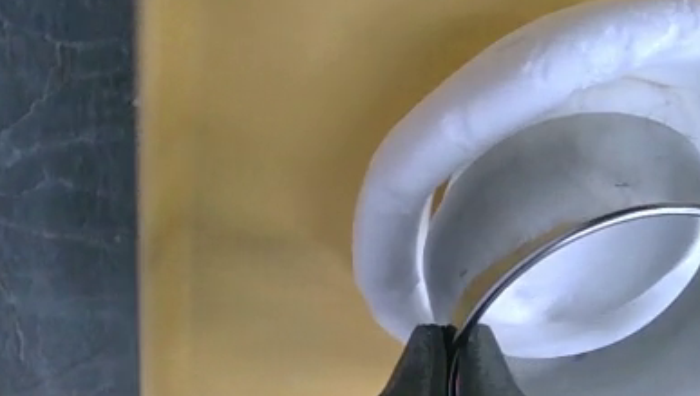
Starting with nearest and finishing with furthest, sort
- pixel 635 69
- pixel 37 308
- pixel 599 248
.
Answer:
pixel 635 69
pixel 599 248
pixel 37 308

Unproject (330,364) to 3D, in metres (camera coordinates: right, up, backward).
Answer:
(-0.004, -0.041, -0.192)

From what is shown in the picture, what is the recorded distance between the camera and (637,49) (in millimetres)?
131

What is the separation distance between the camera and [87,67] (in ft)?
0.520

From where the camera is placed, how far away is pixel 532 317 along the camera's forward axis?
0.536 ft

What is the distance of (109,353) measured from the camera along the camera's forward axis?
0.185 m

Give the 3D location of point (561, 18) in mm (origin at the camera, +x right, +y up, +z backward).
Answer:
(38, 32, -137)

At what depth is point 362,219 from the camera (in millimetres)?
144

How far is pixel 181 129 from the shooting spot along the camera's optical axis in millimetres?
165

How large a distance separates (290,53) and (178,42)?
0.069 ft

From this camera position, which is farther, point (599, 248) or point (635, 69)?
point (599, 248)

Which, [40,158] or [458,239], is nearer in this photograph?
[458,239]

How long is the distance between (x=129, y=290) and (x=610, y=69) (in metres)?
0.112

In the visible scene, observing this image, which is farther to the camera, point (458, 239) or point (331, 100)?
point (331, 100)

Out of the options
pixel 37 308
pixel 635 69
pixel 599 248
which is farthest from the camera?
pixel 37 308

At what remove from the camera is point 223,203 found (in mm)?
172

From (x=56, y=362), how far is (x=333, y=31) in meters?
0.097

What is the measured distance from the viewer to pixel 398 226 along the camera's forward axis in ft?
0.462

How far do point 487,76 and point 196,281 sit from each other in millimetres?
82

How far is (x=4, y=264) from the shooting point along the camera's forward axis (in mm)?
173

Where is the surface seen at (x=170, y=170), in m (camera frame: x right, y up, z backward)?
(-0.036, 0.005, -0.168)

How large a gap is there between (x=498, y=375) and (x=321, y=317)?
0.079m
